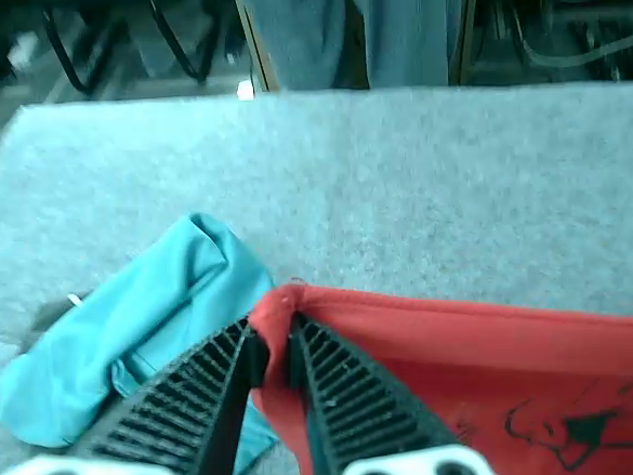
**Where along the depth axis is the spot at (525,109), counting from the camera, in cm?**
Approx. 49.5 cm

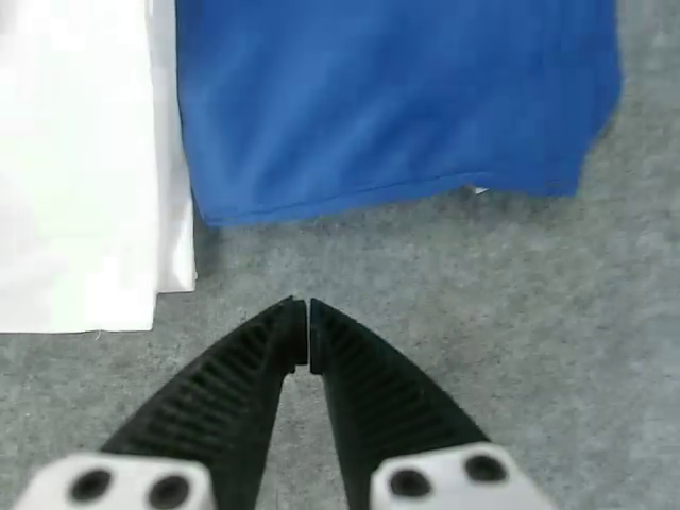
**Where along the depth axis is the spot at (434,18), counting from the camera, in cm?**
Approx. 18.0 cm

